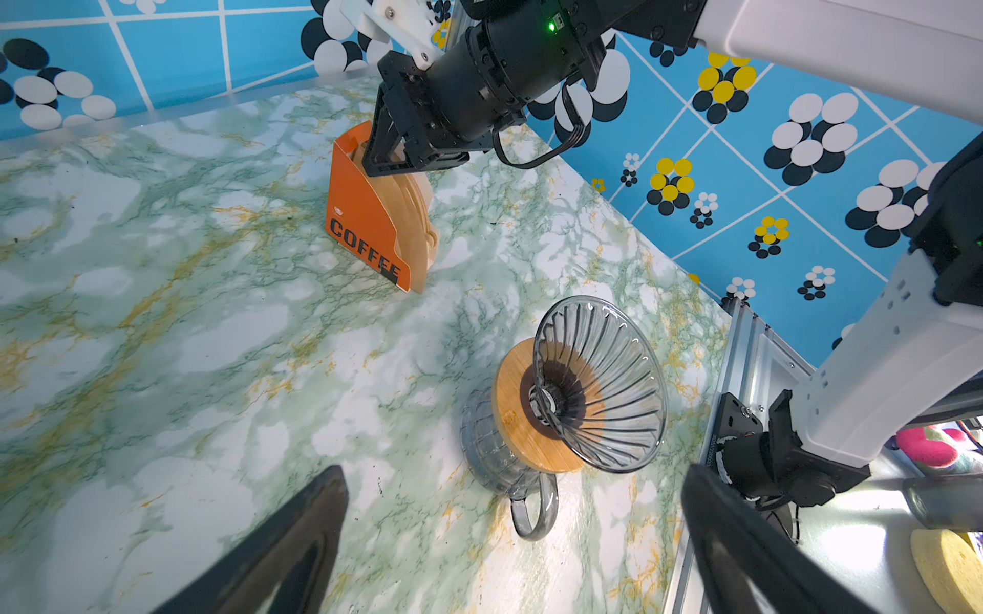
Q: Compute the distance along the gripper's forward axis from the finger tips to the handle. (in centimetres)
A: 10.7 cm.
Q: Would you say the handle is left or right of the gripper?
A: Right.
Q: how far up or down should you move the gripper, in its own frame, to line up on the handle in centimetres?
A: 16.7 cm down.
